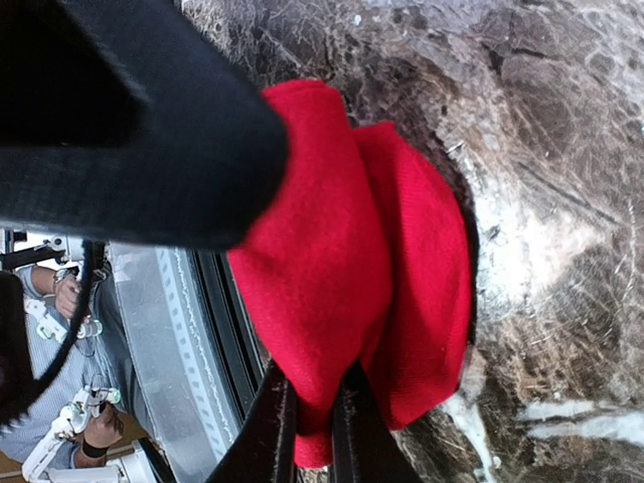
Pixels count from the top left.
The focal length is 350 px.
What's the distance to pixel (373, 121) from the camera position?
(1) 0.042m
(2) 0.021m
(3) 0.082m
(3)
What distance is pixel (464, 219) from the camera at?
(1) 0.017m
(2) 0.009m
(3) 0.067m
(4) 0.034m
(3)
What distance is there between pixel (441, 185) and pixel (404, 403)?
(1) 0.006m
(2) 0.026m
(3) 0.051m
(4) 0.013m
(3)
